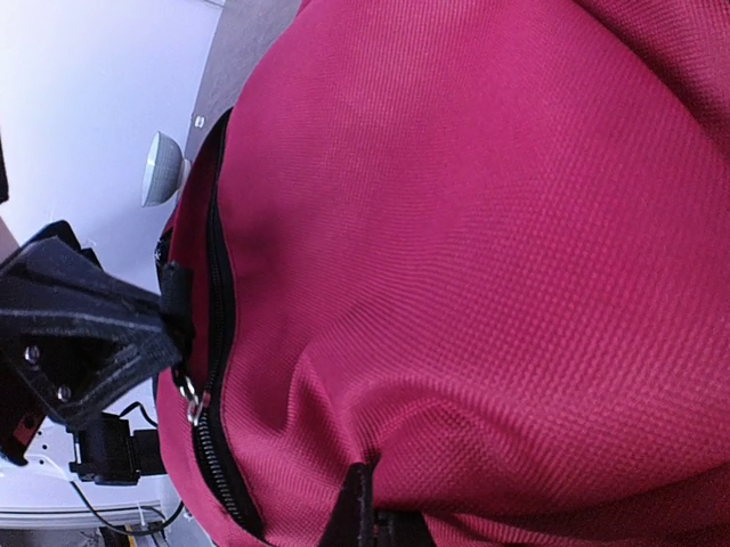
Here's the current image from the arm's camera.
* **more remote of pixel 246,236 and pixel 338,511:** pixel 246,236
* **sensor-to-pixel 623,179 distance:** 63 mm
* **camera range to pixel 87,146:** 498 mm
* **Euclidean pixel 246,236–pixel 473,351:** 108 mm
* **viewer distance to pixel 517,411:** 64 mm
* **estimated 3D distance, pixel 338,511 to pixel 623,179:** 87 mm
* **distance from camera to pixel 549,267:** 67 mm
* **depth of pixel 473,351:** 72 mm
